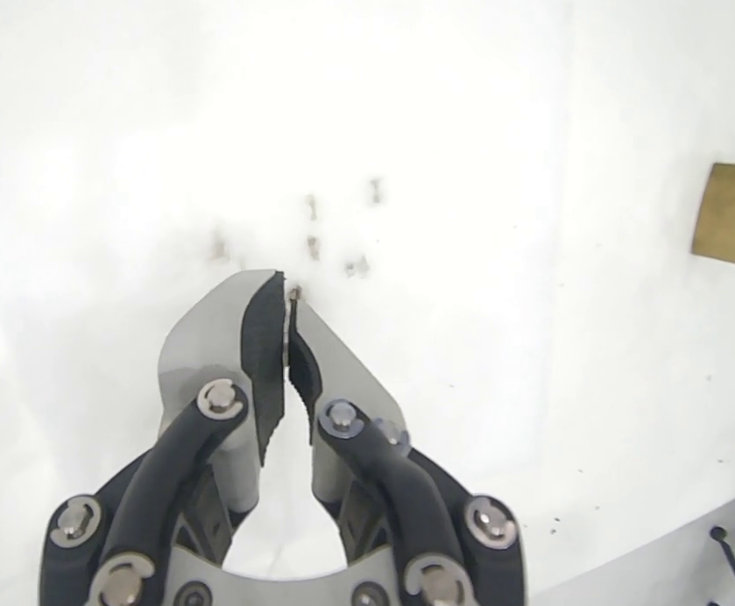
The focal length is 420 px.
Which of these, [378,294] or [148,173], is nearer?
[148,173]

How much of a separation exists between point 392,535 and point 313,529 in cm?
13.9

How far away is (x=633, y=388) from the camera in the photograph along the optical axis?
250mm

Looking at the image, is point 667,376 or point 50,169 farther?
point 667,376

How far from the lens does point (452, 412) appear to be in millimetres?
197

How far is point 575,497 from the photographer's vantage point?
0.265 metres

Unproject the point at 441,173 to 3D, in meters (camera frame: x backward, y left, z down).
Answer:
(-0.155, -0.026, -0.046)

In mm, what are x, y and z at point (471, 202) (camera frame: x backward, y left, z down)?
(-164, -38, -37)

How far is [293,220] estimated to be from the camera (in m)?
0.137

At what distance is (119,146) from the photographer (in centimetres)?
10.9

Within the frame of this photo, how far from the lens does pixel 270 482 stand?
169 mm

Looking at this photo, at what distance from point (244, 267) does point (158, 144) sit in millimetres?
45

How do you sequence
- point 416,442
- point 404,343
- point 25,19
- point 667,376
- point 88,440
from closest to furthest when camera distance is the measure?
point 25,19
point 88,440
point 404,343
point 416,442
point 667,376

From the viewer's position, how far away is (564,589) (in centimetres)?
165.4

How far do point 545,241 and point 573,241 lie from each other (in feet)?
0.053

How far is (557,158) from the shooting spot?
0.174 meters

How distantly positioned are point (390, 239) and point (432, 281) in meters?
0.026

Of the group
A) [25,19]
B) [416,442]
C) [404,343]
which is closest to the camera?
[25,19]

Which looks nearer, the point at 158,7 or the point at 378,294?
the point at 158,7

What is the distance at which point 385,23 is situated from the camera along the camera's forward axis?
13.0 centimetres

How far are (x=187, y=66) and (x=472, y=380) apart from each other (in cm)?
16.3

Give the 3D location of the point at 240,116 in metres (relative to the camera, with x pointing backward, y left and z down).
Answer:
(-0.121, 0.037, -0.056)
